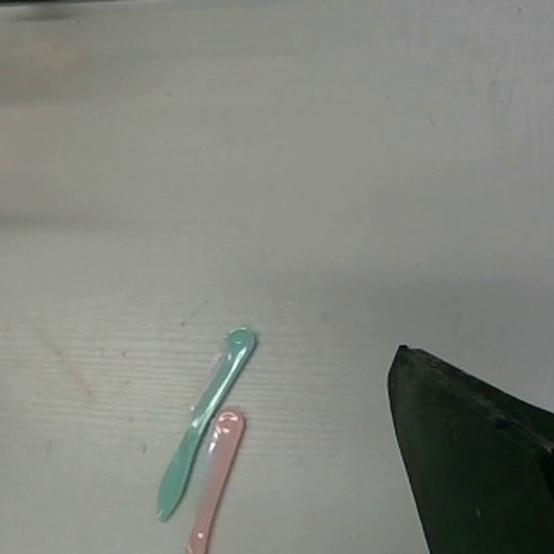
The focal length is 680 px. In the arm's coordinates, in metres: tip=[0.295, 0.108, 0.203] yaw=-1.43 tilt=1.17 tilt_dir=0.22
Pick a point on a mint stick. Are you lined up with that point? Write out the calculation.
Mint stick: pixel (206, 399)
Spot straight below the gripper: (265, 428)
Offset right in the image ≈ -0.029 m
Offset up in the image ≈ 0.015 m
Image right, in the arm's axes = (cos(yaw), sin(yaw)) = (cos(-1.43), sin(-1.43)) = (0.140, -0.990)
Image up, in the arm's axes = (-sin(yaw), cos(yaw)) = (0.990, 0.140)
Move = offset right × image right + offset up × image up = -0.029 × (0.140, -0.990) + 0.015 × (0.990, 0.140) = (0.011, 0.031) m
Target = tip + move = (0.295, 0.108) + (0.011, 0.031) = (0.306, 0.139) m
Length of the move = √(0.011² + 0.031²) = 0.033 m
Lined up (within 0.02 m)? 0.033 ≥ 0.02, so no
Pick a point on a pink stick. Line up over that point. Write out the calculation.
Pink stick: pixel (209, 518)
Spot straight below the gripper: (265, 428)
Offset right in the image ≈ -0.029 m
Offset up in the image ≈ -0.043 m
Image right, in the arm's axes = (cos(yaw), sin(yaw)) = (cos(-1.43), sin(-1.43)) = (0.140, -0.990)
Image up, in the arm's axes = (-sin(yaw), cos(yaw)) = (0.990, 0.140)
Move = offset right × image right + offset up × image up = -0.029 × (0.140, -0.990) + (-0.043) × (0.990, 0.140) = (-0.047, 0.023) m
Target = tip + move = (0.295, 0.108) + (-0.047, 0.023) = (0.248, 0.131) m
Length of the move = √((-0.047)² + 0.023²) = 0.052 m
Already lined up (within 0.02 m)? 0.052 ≥ 0.02, so no
